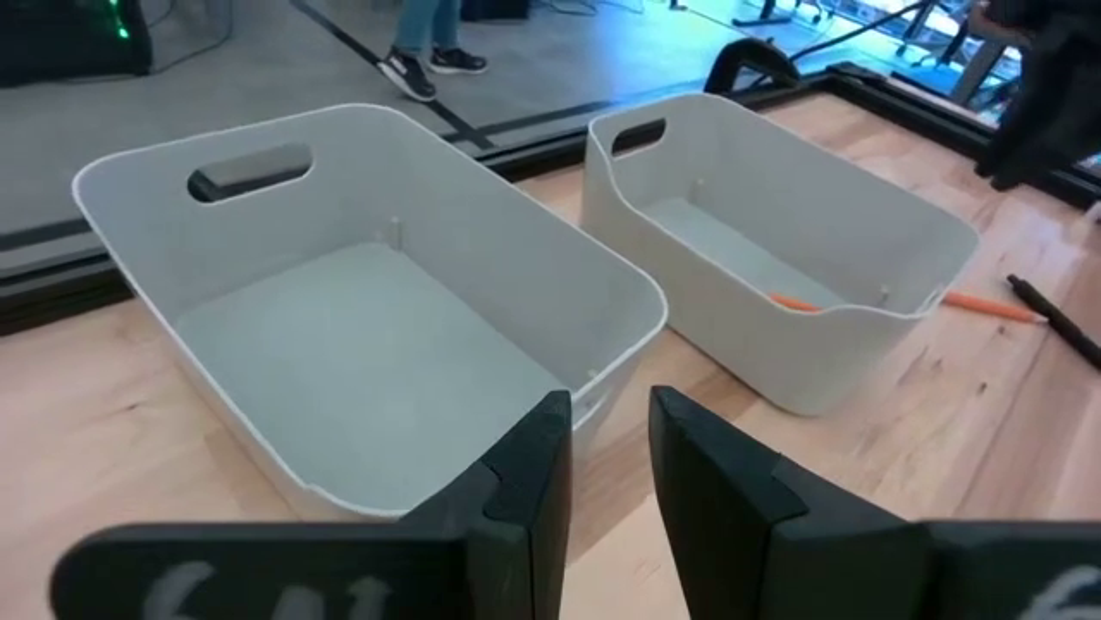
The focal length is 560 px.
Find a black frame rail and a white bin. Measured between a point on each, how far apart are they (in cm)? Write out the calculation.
Black frame rail: pixel (52, 293), depth ≈ 24.4 cm
White bin: pixel (744, 214), depth ≈ 38.8 cm
Difference across the image ≈ 35.8 cm
Depth difference = 38.8 - 24.4 = 14.4 cm
Total distance = √(difference across the image² + depth difference²) = √(35.8² + 14.4²) = 38.6 cm
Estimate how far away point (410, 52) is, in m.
2.31
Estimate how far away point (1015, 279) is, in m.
0.42
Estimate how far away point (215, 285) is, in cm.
26.8
